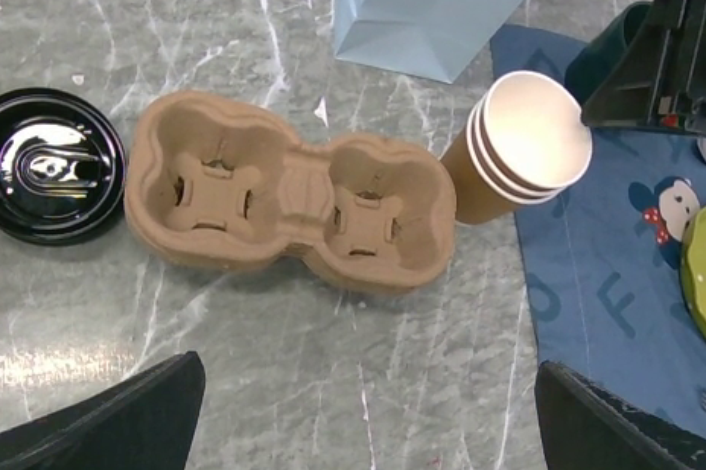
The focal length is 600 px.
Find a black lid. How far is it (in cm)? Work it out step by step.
Location: (40, 163)
Endpoints: (41, 88), (41, 244)
Size in the image = 244 - 88 = 156 px
True size ≈ 9.4 cm
Depth = focal length · true size / size in the image = 600 · 9.4 / 156 = 36.2 cm
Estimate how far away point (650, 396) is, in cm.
53.8
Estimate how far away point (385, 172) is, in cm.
42.7
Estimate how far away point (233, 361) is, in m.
0.414
